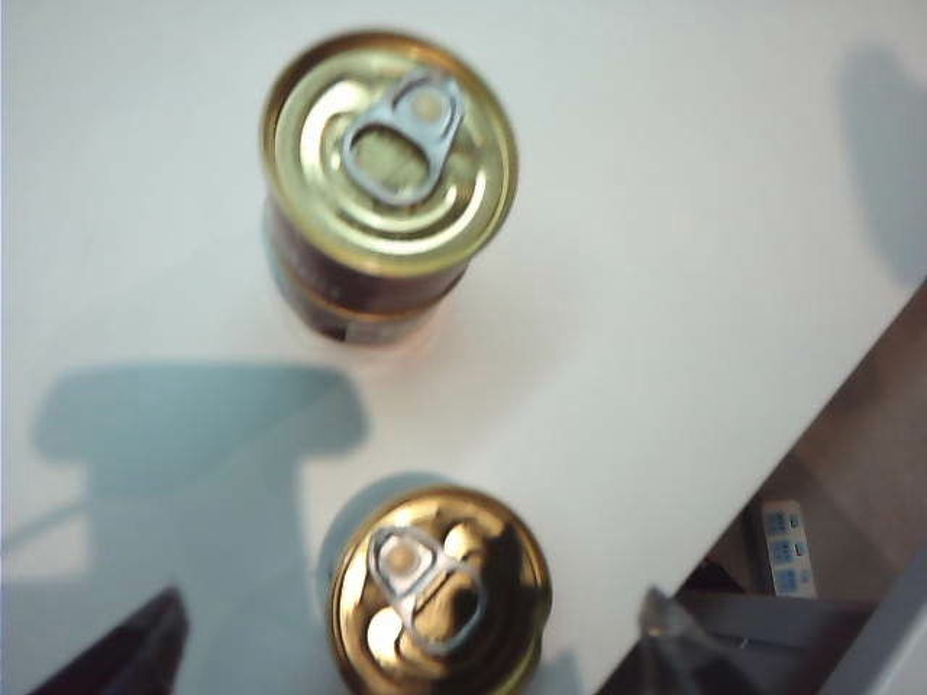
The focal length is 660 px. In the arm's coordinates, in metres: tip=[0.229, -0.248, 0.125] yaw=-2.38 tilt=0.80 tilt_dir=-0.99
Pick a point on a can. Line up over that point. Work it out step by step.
Can: pixel (387, 141)
Going straight down, the gripper lands at: (386, 582)
Error right in the picture ≈ -0.008 m
Error up in the picture ≈ 0.088 m
Picture right, in the arm's axes = (cos(yaw), sin(yaw)) = (cos(-2.38), sin(-2.38)) = (-0.724, -0.690)
Picture up, in the arm's axes = (-sin(yaw), cos(yaw)) = (0.690, -0.724)
Move = error right × picture right + error up × picture up = -0.008 × (-0.724, -0.690) + 0.088 × (0.690, -0.724) = (0.067, -0.058) m
New position = tip + move = (0.229, -0.248) + (0.067, -0.058) = (0.296, -0.306) m
Distance to move = √(0.067² + (-0.058)²) = 0.089 m
Lined up already (within 0.02 m)? 0.089 ≥ 0.02, so no
